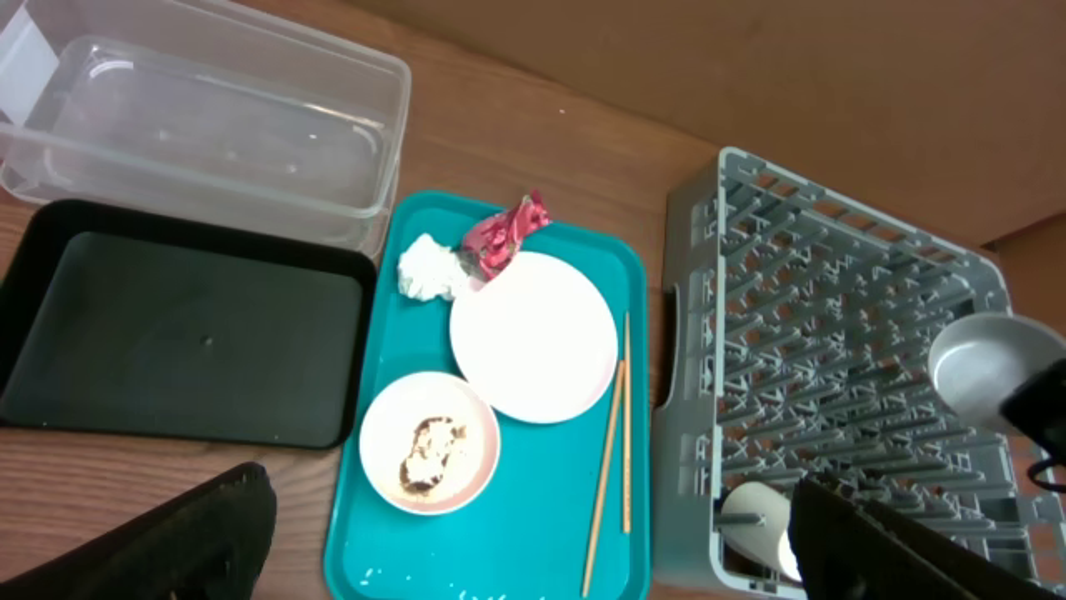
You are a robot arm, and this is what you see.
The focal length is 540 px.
[request] If this photo were printed mirror-reversed across a two-page spread, which page would the grey dish rack at (820, 290) be on, right or left?
[reply] Left
[request] Which direction, left or right, would you tug the grey dish rack at (820, 290) to get it nearer the middle of the image?
[reply] Left
